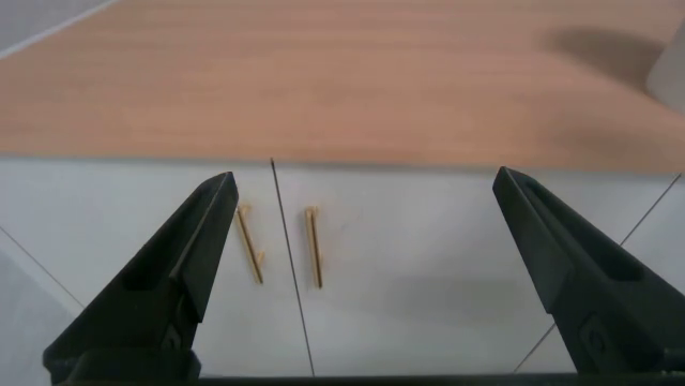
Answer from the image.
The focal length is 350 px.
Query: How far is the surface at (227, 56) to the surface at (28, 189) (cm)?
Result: approximately 29.5 cm
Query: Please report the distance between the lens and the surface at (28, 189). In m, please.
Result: approximately 0.408 m
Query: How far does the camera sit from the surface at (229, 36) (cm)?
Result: approximately 55.8 cm
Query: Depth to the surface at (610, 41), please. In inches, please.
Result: approximately 21.6 in
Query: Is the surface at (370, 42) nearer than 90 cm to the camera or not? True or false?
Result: true
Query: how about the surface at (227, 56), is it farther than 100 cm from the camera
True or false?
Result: false
